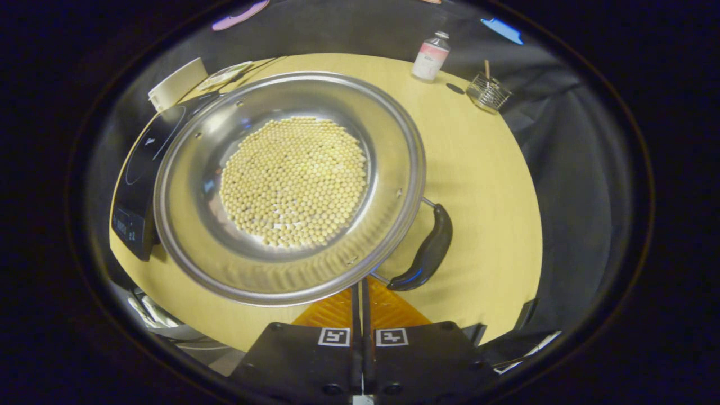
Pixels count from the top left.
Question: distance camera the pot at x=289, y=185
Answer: Estimated at 0.187 m.

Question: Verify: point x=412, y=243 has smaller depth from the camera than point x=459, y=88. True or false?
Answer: true

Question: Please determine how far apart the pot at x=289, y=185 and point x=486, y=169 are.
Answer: About 0.297 m.

